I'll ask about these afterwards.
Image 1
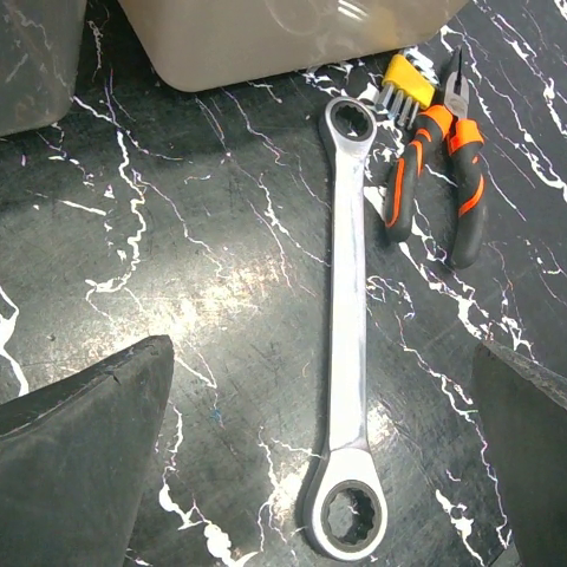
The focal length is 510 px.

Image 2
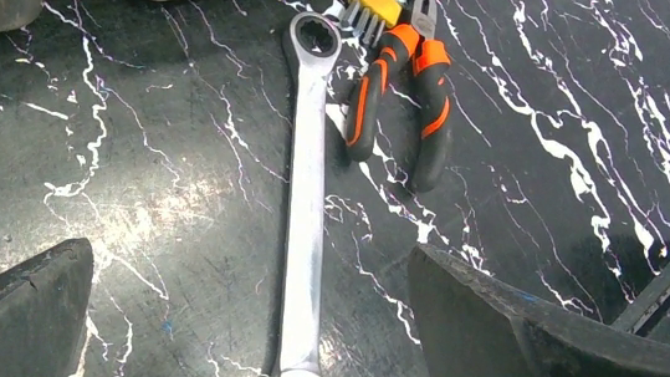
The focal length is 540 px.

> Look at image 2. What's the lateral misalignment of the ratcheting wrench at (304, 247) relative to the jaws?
25mm right.
